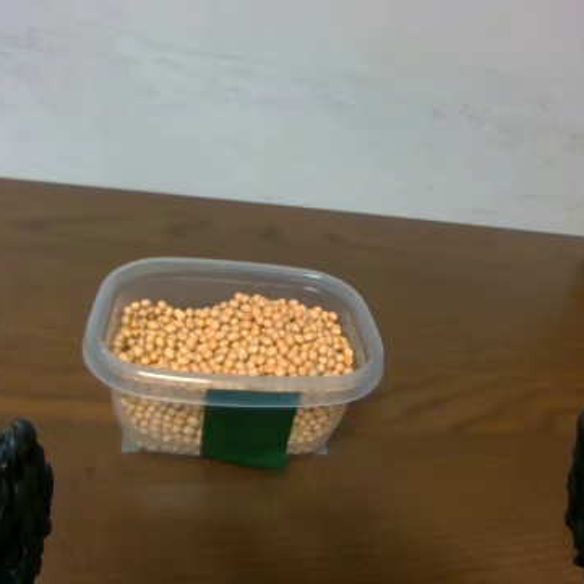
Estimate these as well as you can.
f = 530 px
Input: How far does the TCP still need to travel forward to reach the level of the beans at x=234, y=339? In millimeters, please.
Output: 200 millimetres.
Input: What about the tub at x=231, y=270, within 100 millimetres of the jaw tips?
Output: No.
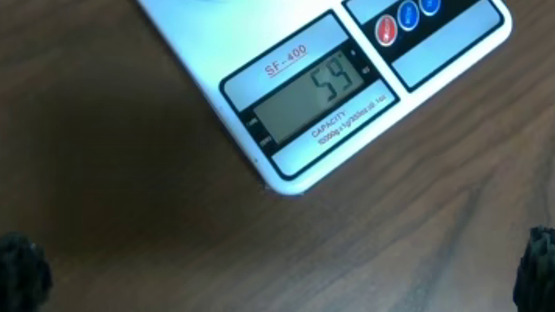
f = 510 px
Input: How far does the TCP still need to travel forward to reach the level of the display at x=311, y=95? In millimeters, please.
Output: 140 millimetres.
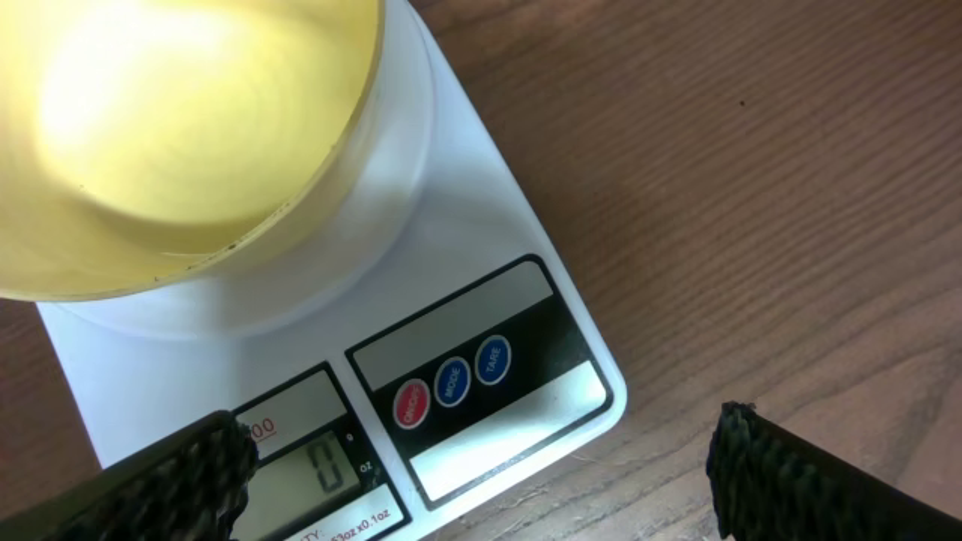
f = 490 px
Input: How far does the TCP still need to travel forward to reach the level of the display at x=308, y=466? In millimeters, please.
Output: 35 millimetres.
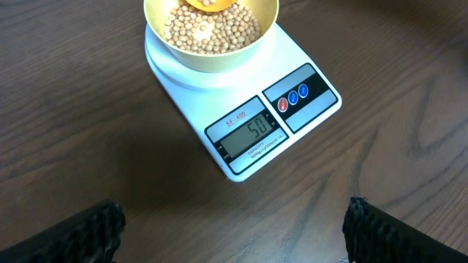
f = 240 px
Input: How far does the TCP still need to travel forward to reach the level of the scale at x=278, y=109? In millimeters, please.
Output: 161 millimetres.
